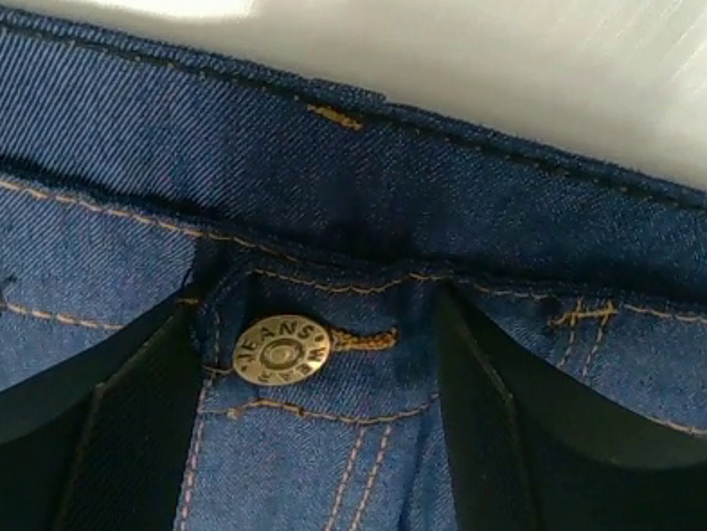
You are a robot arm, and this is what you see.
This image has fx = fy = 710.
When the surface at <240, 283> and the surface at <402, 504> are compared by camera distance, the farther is the surface at <402, 504>.
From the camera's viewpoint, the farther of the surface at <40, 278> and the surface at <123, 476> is the surface at <40, 278>.
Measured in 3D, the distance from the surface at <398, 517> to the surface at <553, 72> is 114 mm.
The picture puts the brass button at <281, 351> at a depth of 137 mm.
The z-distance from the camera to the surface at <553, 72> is 106 mm.
